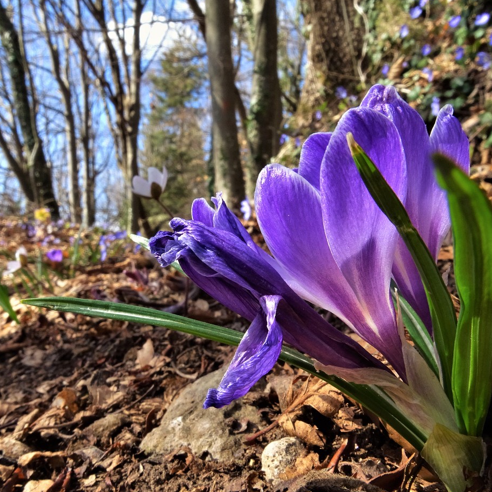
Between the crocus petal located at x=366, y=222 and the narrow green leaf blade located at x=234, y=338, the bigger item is the narrow green leaf blade.
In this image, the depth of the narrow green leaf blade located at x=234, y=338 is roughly 12.5 cm.
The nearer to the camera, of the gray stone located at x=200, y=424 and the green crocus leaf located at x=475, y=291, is the green crocus leaf.
